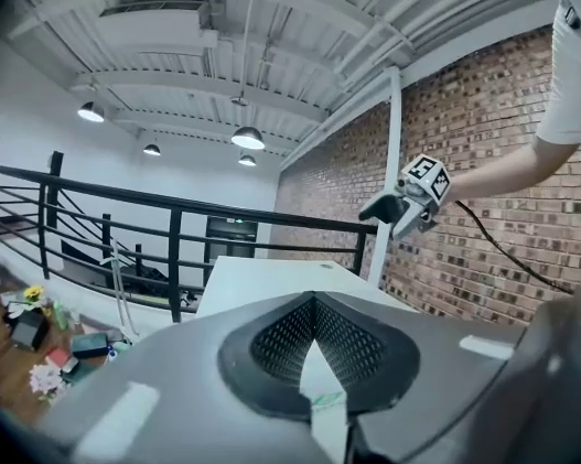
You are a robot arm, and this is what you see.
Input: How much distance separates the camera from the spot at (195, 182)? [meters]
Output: 4.93
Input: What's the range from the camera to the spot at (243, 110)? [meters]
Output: 3.20
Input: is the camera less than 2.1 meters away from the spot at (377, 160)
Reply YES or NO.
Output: YES
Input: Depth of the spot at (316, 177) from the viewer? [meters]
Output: 2.89
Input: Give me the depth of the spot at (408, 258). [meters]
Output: 1.08
